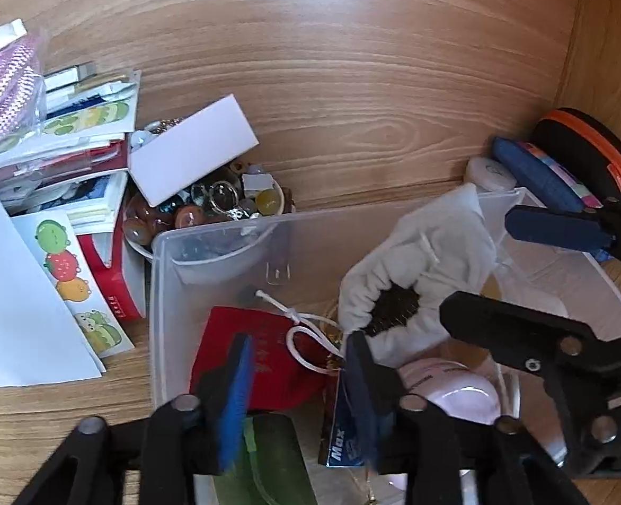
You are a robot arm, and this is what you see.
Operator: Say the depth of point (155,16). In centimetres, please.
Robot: Somewhere near 15.3 centimetres.
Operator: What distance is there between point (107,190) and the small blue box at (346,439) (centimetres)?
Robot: My estimate is 16.1 centimetres.
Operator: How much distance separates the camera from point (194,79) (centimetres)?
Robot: Looks like 19.5 centimetres.
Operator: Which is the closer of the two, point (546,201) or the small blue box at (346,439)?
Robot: The small blue box at (346,439), it seems.
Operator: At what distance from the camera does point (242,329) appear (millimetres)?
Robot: About 159 millimetres.
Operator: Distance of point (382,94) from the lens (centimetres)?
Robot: It's 25.8 centimetres away.
